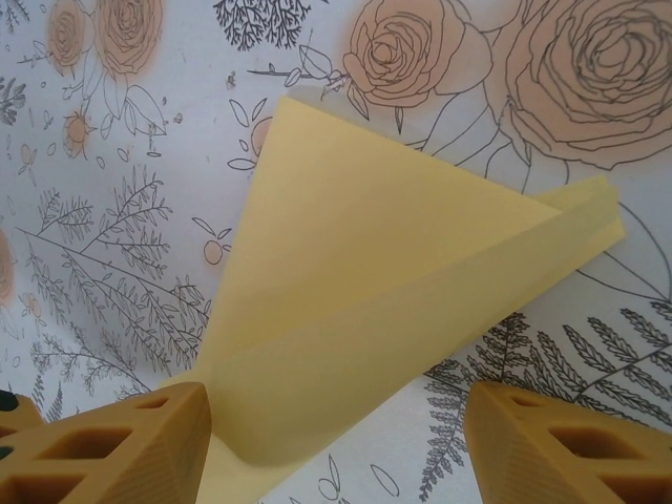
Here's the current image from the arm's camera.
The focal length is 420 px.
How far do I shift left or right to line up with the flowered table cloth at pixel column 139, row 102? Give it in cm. About 7.0 cm to the left, I think.
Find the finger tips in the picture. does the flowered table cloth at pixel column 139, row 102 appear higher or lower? In the picture, the flowered table cloth at pixel column 139, row 102 appears higher than the finger tips.
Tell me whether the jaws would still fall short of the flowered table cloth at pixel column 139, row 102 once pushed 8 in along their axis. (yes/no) No.
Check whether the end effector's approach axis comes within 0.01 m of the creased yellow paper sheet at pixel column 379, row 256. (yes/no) No.
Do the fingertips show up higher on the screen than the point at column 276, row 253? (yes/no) No.
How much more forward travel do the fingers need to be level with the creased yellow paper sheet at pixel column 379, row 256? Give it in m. That'd be 0.018 m.
